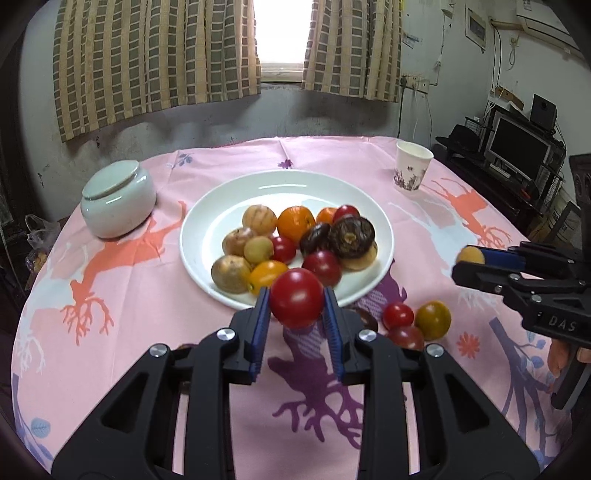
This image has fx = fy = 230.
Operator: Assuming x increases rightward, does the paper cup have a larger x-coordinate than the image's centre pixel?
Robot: yes
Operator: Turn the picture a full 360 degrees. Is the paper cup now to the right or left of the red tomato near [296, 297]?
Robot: right
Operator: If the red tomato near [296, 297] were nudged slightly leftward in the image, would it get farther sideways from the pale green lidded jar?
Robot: no
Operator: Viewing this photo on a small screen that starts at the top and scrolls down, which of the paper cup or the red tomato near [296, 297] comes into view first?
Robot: the paper cup
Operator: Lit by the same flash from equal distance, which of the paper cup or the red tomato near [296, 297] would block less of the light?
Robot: the red tomato
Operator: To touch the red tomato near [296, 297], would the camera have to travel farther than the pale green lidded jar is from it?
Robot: no
